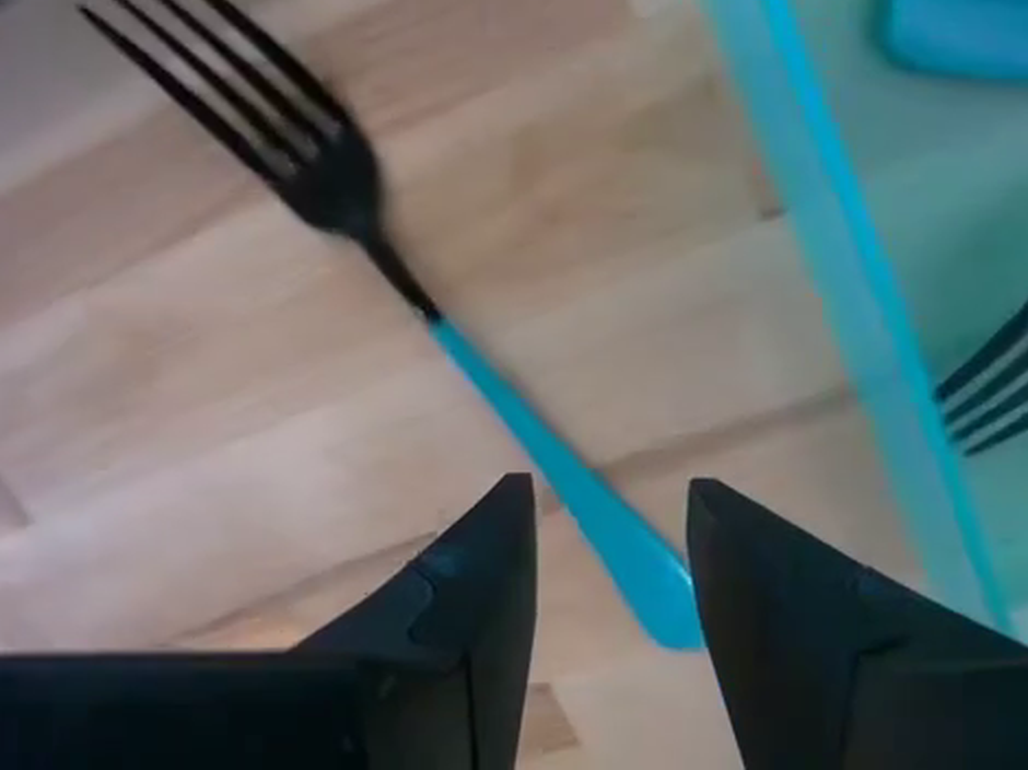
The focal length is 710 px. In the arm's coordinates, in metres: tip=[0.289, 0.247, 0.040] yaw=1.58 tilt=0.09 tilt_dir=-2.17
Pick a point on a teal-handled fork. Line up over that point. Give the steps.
Teal-handled fork: at (445, 344)
Going straight down, the gripper lands at: (613, 416)
Offset right in the picture ≈ -0.035 m
Offset up in the picture ≈ 0.016 m
Picture right, in the arm's axes = (cos(yaw), sin(yaw)) = (cos(1.58), sin(1.58)) = (-0.009, 1.000)
Picture up, in the arm's axes = (-sin(yaw), cos(yaw)) = (-1.000, -0.009)
Move = offset right · picture right + offset up · picture up = -0.035 · (-0.009, 1.000) + 0.016 · (-1.000, -0.009) = (-0.016, -0.035) m
Target = tip + move = (0.289, 0.247) + (-0.016, -0.035) = (0.273, 0.212) m
Distance to move = √((-0.016)² + (-0.035)²) = 0.038 m
Lined up already (within 0.02 m)? 0.038 ≥ 0.02, so no
